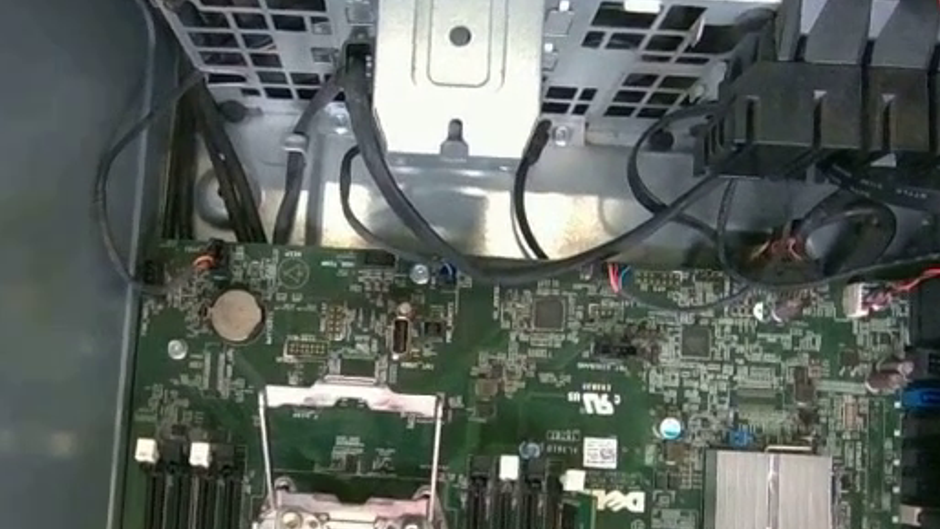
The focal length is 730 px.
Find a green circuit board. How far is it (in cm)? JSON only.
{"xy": [567, 379], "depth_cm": 28.4}
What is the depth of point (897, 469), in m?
0.279
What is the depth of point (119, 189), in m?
0.268
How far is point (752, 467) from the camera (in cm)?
27.2
